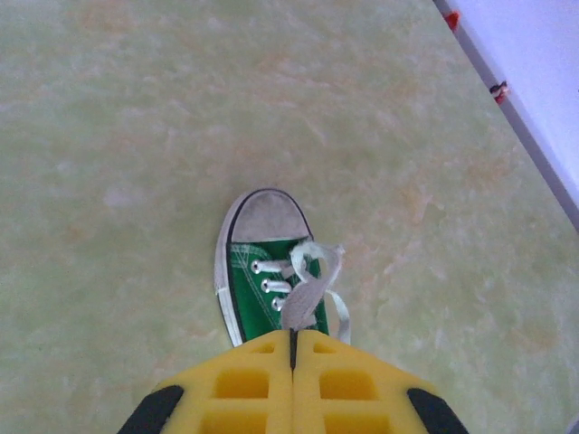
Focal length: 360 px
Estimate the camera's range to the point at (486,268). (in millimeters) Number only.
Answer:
448
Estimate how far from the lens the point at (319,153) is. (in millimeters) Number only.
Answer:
407
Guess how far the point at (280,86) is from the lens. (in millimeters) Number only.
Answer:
421
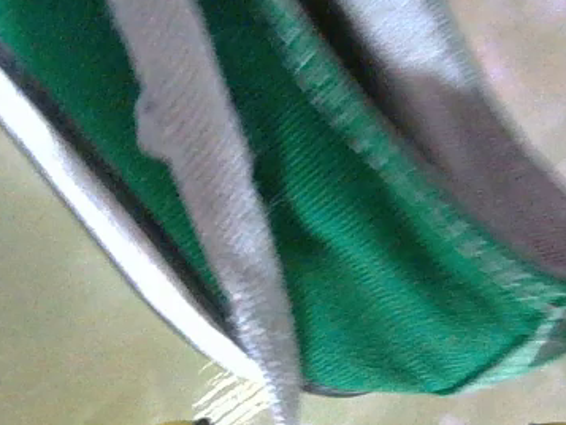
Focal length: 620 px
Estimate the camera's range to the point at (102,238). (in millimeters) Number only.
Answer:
115
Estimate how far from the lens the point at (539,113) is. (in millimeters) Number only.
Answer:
174
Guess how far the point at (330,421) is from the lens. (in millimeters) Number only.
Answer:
140
